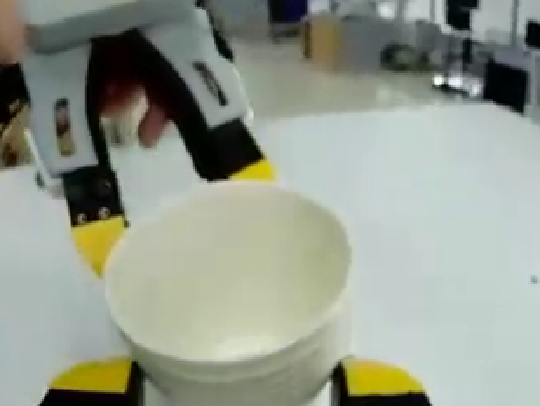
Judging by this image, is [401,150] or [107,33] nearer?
[107,33]

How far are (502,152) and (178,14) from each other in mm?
626

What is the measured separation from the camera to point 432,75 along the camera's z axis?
4.697 meters

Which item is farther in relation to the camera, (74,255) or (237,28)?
(237,28)

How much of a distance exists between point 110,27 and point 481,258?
36.2 cm

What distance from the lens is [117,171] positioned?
1.581 ft

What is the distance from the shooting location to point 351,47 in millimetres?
4709

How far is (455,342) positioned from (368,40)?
5.152 meters

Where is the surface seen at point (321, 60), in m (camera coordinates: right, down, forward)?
(0.756, -2.008, 4.940)

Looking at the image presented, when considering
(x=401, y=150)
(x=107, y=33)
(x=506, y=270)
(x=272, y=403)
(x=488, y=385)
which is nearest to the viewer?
(x=272, y=403)

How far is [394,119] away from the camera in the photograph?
0.698 m

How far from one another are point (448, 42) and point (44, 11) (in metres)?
5.480

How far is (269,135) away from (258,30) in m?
5.402

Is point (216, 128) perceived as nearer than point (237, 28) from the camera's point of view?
Yes

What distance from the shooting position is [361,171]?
48.6 centimetres

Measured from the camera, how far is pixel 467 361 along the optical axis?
0.224m

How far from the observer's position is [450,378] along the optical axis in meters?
0.213

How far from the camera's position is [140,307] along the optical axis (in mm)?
103

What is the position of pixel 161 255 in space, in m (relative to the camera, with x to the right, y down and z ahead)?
(-0.036, 0.017, 0.118)

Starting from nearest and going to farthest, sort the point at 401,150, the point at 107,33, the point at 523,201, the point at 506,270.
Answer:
the point at 107,33, the point at 506,270, the point at 523,201, the point at 401,150

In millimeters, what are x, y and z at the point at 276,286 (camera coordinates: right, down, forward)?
(2, 29, 126)

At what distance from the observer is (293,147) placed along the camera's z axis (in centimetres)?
55.5

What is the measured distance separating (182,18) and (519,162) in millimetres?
613
